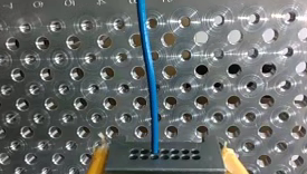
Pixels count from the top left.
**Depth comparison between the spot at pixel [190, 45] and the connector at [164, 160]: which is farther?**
the spot at pixel [190, 45]

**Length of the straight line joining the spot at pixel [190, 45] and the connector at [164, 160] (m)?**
0.107 meters

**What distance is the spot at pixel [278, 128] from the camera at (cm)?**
21.2 centimeters

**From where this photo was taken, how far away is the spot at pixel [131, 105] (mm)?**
220 millimeters

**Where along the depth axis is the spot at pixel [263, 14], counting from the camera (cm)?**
19.8 centimeters

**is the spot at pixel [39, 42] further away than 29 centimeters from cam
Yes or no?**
no

